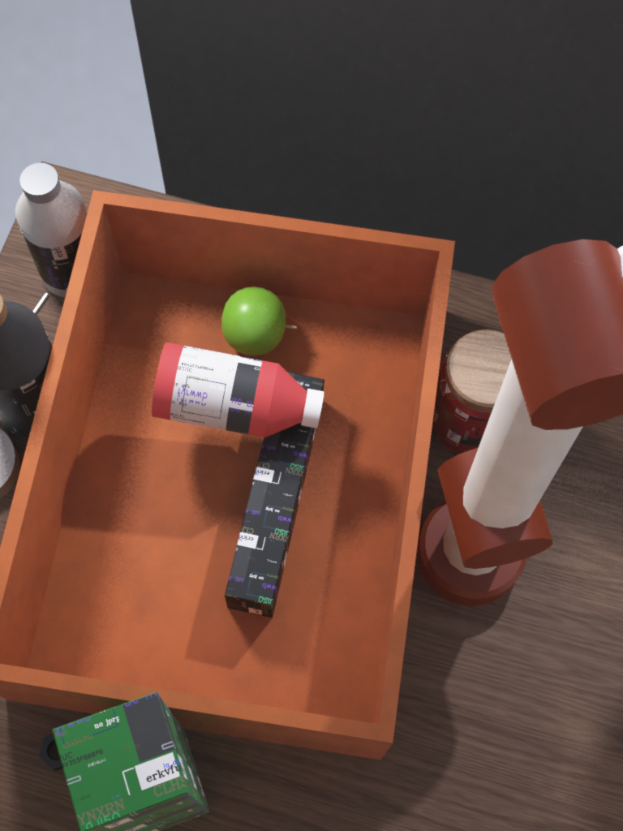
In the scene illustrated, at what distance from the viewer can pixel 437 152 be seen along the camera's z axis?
1360mm

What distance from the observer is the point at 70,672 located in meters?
0.937

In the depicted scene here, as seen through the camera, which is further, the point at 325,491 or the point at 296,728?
the point at 325,491

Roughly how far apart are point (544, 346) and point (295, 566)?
45.9 cm

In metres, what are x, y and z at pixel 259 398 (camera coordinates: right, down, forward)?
(-0.040, -0.014, 0.915)

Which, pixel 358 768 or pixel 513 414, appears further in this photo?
pixel 358 768

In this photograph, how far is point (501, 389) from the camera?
66.0 cm

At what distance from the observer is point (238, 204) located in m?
1.597

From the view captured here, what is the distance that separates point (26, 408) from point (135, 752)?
0.330 m

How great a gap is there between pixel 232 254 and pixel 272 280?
0.050 metres

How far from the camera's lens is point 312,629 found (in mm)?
952

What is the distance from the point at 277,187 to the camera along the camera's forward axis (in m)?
1.529

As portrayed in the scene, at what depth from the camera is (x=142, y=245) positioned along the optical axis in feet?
3.341

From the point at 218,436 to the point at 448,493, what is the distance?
0.811 feet

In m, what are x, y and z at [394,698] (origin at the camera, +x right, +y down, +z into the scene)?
(0.058, 0.197, 0.818)

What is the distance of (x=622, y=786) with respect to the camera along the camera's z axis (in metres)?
0.913

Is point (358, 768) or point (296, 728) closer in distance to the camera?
point (296, 728)
